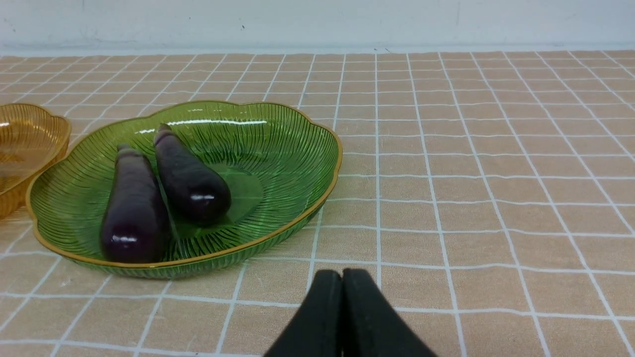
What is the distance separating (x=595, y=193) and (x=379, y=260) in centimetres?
20.1

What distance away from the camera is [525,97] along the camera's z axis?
543 millimetres

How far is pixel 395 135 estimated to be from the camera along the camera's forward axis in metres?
0.481

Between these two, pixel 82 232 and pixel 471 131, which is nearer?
pixel 82 232

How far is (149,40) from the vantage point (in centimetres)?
77.7

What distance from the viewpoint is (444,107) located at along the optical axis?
533 millimetres

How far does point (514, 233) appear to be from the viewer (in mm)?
343

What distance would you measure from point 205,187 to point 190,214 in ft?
0.077

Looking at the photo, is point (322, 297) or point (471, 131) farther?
point (471, 131)

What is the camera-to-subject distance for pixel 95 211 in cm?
38.5

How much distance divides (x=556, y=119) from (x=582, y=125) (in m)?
0.027

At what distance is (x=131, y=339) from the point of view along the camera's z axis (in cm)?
27.9

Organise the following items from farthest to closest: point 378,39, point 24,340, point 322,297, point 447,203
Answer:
point 378,39 → point 447,203 → point 24,340 → point 322,297

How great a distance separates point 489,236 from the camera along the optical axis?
342 mm

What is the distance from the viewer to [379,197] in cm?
39.0

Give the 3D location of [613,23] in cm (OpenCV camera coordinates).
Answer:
(42.4, -24.2, 66.6)

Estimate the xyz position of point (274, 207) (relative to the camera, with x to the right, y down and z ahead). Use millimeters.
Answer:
(-45, 17, 383)

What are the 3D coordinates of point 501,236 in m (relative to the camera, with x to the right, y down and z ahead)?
(0.132, 0.038, 0.341)

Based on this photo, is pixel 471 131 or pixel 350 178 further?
pixel 471 131

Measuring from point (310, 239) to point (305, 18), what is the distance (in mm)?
487

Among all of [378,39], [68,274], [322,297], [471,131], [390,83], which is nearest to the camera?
[322,297]

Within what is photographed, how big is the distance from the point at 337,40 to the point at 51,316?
581 millimetres

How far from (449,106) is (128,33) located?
1.856 feet
